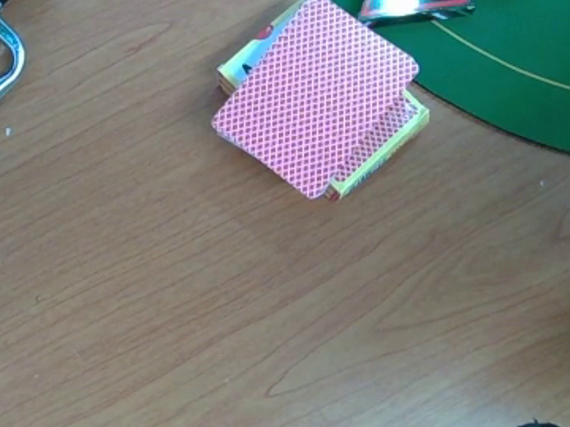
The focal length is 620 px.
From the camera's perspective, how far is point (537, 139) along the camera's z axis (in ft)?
1.150

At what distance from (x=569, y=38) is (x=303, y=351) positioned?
230 millimetres

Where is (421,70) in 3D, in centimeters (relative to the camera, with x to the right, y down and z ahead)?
(7.4, -7.8, 35.2)

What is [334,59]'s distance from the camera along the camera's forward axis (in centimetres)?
31.3

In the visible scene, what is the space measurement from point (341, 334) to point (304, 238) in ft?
0.173

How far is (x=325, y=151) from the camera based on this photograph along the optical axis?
0.303 metres

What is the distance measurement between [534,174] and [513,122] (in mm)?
30

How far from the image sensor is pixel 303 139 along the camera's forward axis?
0.993 feet

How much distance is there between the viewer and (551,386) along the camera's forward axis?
0.324 metres

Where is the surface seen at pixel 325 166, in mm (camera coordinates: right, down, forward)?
(19, -22, 301)

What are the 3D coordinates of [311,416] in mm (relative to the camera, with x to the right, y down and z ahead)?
(13, 101, 307)

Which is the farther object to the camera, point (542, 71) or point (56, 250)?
point (542, 71)

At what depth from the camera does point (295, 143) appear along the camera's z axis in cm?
30.2

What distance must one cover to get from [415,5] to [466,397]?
0.686 feet

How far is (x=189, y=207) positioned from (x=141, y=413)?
0.107 metres

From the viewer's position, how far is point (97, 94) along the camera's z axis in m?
0.331

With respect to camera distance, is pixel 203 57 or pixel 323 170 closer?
pixel 323 170

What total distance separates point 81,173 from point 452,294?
0.668ft

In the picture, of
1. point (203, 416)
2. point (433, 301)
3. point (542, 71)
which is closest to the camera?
point (203, 416)

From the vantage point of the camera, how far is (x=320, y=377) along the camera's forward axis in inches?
12.27

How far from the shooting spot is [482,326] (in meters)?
0.327

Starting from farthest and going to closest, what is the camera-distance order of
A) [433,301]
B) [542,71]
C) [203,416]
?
[542,71], [433,301], [203,416]

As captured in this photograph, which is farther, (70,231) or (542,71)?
(542,71)
